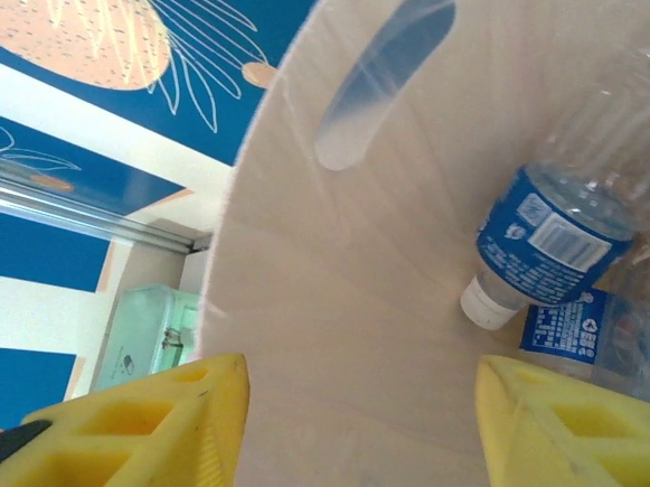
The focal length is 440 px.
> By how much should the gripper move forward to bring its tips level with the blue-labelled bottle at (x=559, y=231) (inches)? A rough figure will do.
4 inches.
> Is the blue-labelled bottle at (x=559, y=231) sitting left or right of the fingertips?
Right.
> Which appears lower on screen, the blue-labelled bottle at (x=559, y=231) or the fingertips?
The fingertips.
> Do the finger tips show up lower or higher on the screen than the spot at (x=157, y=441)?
Higher.
